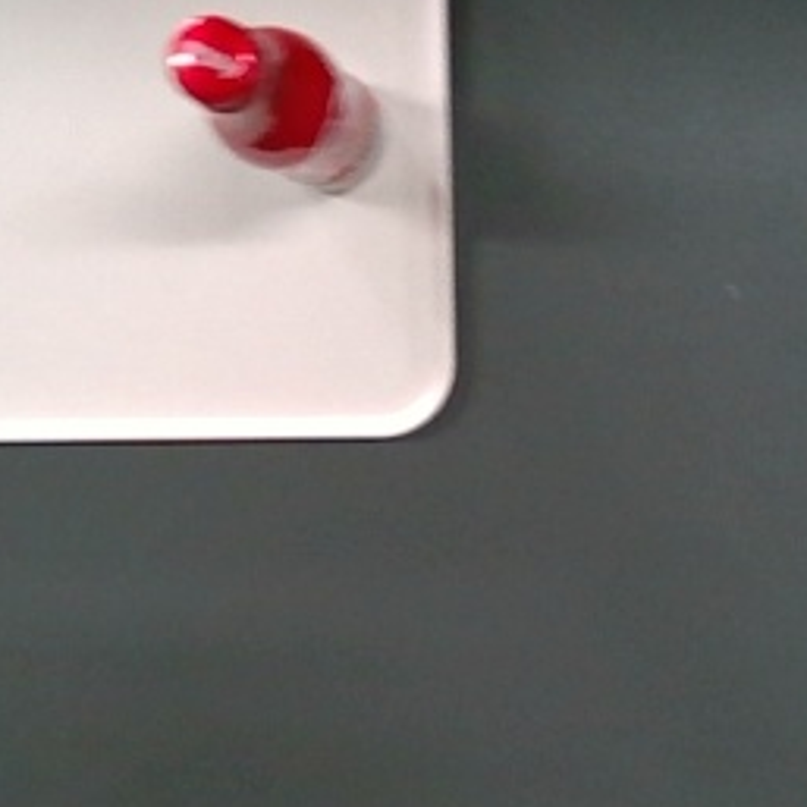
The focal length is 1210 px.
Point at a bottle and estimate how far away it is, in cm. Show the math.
Location: (290, 114)
Endpoints: (231, 145), (315, 48)
Span in pixels = sqrt((315 - 231)^2 + (145 - 48)^2) = 128 px
Actual span: about 4.7 cm
Distance from the camera = focal length * actual span / span in pixels = 1210 * 4.7 / 128 = 44.4 cm
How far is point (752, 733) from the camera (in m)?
0.58
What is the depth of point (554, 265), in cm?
56.1
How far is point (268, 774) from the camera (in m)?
0.60
